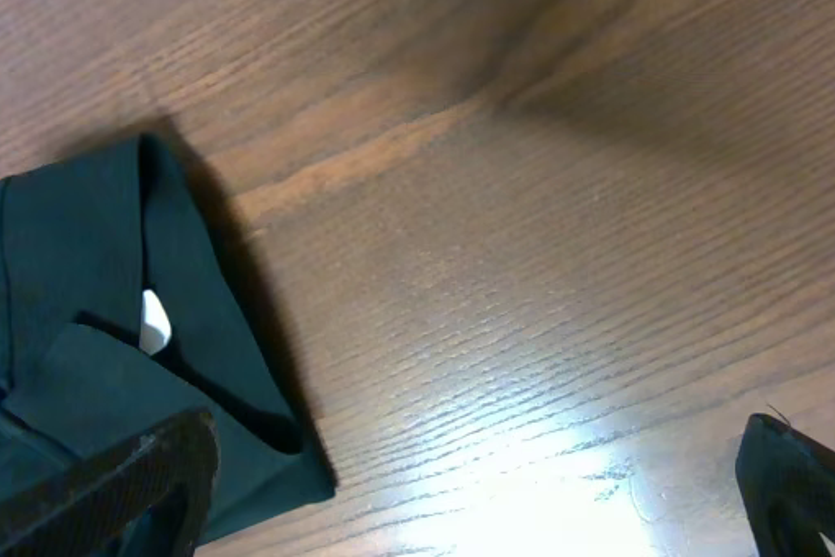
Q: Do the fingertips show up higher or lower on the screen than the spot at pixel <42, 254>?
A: lower
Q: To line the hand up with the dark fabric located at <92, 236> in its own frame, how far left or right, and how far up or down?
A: 20.1 centimetres to the left, 3.1 centimetres down
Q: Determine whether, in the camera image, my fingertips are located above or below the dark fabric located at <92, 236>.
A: below
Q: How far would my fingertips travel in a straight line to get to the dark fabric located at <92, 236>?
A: ~27.1 centimetres
